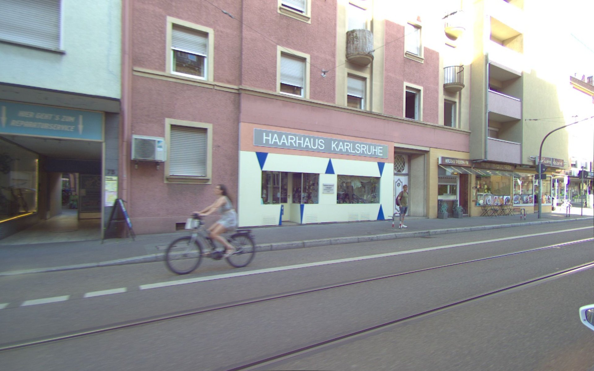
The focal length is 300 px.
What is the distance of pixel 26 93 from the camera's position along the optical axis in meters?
7.65

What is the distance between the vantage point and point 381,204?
1477 cm

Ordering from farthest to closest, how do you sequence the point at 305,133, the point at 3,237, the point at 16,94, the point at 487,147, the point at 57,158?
the point at 487,147
the point at 57,158
the point at 305,133
the point at 3,237
the point at 16,94

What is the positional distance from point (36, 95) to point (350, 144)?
35.4ft

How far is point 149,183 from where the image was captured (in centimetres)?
965

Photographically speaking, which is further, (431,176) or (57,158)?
(431,176)

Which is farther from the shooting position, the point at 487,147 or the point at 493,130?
the point at 493,130

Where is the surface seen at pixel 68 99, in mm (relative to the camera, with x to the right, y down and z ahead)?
(-6150, -2275, 8127)

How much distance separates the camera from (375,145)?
47.6 feet

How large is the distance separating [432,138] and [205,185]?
41.2 feet

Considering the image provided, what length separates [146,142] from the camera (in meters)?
9.10

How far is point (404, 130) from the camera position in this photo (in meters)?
15.6

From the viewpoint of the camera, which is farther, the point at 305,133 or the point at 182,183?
the point at 305,133

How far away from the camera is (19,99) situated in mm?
7917

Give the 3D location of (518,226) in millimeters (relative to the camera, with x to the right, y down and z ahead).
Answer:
(9970, 1689, 13850)

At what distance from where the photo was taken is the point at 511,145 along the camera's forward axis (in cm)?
1998

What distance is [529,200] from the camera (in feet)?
74.5

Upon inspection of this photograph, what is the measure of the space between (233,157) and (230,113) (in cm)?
151

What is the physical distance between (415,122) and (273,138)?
8.41 meters

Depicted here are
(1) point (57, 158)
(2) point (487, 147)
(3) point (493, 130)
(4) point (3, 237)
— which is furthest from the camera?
(3) point (493, 130)

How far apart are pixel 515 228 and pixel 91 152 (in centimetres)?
1833

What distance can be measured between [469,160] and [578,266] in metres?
13.2

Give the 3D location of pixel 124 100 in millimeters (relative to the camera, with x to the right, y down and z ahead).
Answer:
(-5212, -2490, 9079)
